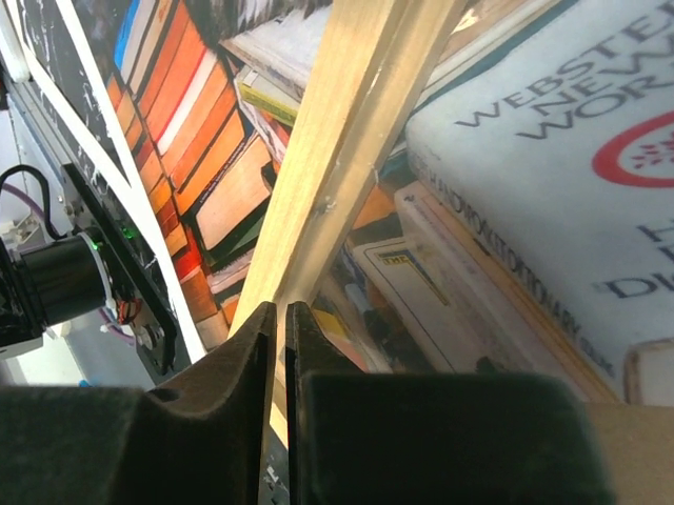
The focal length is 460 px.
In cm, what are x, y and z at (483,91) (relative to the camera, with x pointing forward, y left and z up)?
(9.6, -3.0, 3.3)

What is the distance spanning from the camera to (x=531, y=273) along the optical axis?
0.330 ft

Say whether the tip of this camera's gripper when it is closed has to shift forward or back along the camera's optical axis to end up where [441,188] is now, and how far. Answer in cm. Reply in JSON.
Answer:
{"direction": "back", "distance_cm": 3.8}

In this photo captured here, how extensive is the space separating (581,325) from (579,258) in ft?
0.047

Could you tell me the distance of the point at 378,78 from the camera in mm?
103

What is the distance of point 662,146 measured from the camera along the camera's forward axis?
0.255 ft

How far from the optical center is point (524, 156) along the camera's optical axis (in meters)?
0.094

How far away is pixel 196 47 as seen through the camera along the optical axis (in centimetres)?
16.9

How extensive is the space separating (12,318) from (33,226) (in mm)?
332

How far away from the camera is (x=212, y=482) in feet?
0.193

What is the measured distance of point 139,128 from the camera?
234 millimetres

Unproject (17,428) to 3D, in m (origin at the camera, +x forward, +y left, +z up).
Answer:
(0.030, 0.022, -0.012)

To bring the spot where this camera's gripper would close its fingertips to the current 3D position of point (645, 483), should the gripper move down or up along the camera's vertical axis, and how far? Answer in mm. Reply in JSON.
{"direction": "down", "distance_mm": 28}

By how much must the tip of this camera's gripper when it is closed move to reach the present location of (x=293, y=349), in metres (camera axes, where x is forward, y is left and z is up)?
(-0.043, -0.009, -0.003)

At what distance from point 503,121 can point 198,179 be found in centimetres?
14.3

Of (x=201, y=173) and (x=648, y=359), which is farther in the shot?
(x=201, y=173)

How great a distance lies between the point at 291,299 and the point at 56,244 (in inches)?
10.48

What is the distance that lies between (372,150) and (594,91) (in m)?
0.050

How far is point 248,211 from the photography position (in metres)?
0.177

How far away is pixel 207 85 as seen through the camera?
17.1cm

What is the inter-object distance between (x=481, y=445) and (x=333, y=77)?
0.091 metres

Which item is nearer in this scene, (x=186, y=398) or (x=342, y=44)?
(x=186, y=398)

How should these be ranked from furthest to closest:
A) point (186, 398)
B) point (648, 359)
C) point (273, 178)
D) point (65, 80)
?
1. point (65, 80)
2. point (273, 178)
3. point (648, 359)
4. point (186, 398)

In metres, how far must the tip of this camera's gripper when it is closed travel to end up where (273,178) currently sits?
0.046

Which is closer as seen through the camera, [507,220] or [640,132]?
[640,132]

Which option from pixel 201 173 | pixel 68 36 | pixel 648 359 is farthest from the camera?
pixel 68 36

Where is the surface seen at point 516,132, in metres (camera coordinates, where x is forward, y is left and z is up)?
(0.093, -0.036, 0.024)
